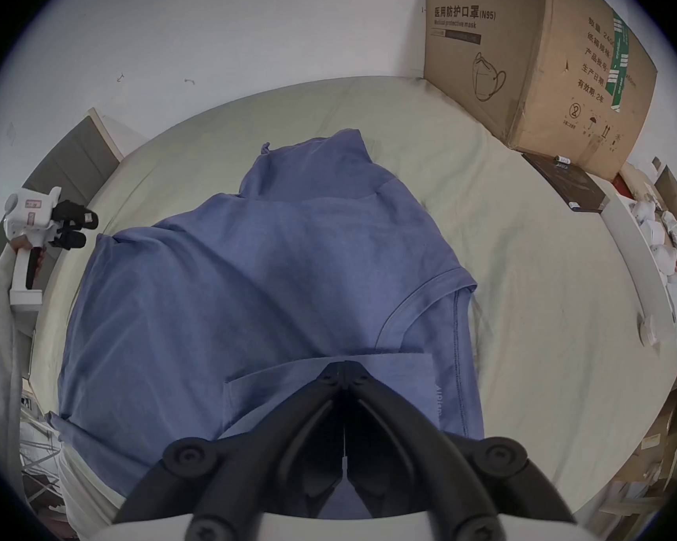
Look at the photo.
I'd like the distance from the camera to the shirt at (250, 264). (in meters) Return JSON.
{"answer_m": 0.208}
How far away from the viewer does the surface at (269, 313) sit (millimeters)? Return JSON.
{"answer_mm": 184}
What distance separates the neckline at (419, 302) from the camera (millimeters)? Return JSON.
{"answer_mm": 176}
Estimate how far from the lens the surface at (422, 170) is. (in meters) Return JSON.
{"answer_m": 0.275}
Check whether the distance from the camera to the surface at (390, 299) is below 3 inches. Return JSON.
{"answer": false}
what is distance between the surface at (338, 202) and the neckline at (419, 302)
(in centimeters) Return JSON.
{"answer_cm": 13.6}
